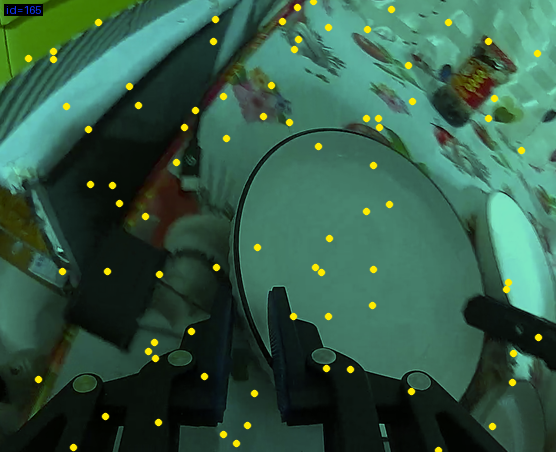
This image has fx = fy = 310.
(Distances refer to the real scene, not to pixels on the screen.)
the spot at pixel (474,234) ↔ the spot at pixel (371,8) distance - 39 cm
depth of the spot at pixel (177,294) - 13 cm
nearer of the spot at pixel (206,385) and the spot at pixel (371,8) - the spot at pixel (206,385)
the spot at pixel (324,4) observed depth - 32 cm
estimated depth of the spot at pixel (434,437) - 5 cm
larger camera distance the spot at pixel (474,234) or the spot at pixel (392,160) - the spot at pixel (474,234)
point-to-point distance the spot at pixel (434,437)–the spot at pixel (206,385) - 6 cm
